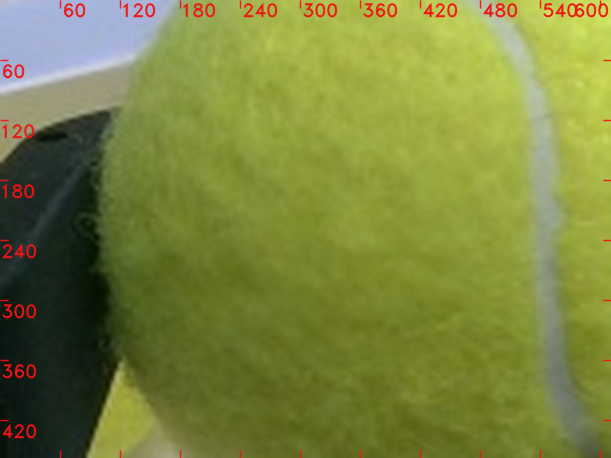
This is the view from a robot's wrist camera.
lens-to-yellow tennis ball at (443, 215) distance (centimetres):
7.2
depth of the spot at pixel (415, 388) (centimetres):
7.5
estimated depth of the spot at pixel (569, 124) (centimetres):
7.1
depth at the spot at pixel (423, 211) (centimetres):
7.2
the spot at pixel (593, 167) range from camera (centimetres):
7.2
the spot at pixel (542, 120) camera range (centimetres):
7.1
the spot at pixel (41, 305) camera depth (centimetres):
8.3
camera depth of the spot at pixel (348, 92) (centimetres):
7.4
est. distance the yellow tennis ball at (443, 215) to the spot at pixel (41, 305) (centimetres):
3.9
